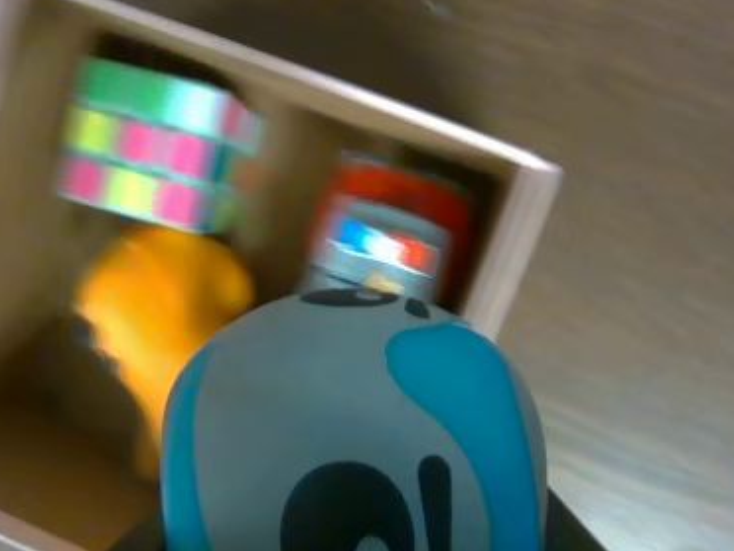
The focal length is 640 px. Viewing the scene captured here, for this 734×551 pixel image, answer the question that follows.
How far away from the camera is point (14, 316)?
0.899 ft

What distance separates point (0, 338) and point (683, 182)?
0.31 meters

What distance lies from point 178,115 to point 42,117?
0.173ft

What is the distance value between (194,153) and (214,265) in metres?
0.05

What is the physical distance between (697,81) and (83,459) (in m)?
0.32

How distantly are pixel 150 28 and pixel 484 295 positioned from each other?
13.6 centimetres

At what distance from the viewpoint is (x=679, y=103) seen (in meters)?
0.28

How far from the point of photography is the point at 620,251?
0.29 m

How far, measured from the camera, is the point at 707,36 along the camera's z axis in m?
0.28

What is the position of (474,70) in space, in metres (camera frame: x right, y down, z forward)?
(0.048, -0.092, 0.289)

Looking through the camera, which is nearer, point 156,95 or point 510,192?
point 510,192

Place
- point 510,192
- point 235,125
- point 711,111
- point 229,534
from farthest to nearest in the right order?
point 711,111, point 235,125, point 510,192, point 229,534

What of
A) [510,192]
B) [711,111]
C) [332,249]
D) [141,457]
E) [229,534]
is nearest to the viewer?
[229,534]

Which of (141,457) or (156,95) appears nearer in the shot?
(156,95)

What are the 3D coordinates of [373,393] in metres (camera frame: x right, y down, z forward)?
(0.001, 0.014, 0.076)

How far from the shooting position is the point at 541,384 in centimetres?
29.8

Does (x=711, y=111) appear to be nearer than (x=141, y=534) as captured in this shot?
No

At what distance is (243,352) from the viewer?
80 mm

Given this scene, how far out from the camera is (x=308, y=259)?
0.30 meters

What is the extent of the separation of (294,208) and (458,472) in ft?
0.78

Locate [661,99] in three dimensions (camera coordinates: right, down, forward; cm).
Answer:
(12.8, -7.6, 28.4)

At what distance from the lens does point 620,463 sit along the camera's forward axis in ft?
0.98

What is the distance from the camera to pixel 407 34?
291 millimetres
